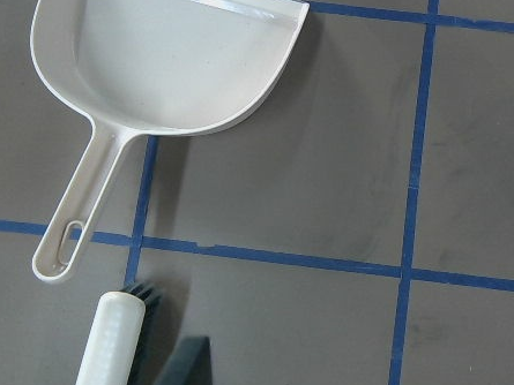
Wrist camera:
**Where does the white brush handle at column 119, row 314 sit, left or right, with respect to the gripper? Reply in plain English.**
The answer is left.

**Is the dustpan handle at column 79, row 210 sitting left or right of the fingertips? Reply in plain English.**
The answer is left.

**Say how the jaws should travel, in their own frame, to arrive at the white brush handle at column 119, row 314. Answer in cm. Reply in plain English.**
It's 18.1 centimetres left, 9.5 centimetres down and 25.6 centimetres forward.

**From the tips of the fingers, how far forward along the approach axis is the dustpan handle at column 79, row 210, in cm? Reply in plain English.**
28.8 centimetres more.

